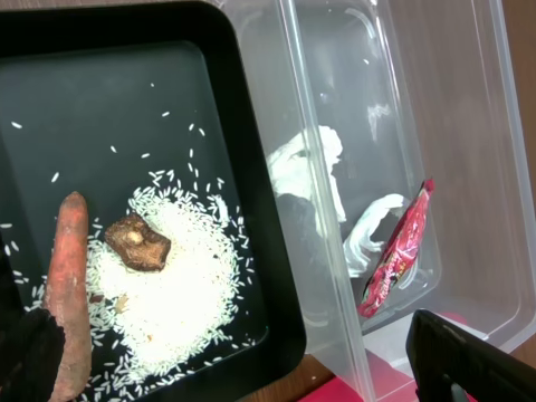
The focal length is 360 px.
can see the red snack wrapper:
Yes
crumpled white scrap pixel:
(294, 170)
